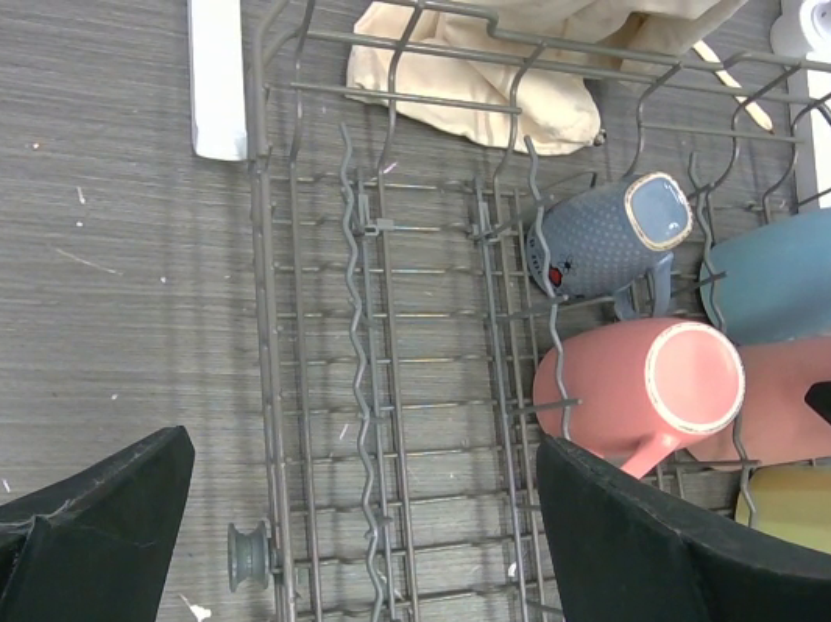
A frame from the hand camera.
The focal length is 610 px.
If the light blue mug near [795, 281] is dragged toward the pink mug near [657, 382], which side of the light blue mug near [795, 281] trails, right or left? right
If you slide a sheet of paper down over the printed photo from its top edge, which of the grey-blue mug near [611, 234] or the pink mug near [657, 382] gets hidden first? the grey-blue mug
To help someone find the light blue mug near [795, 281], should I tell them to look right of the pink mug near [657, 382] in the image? yes
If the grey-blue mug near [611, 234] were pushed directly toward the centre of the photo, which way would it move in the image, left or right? left
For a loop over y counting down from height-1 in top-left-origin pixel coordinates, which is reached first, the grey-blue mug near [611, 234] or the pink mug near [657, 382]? the pink mug
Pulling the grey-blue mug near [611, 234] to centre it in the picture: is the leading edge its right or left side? left
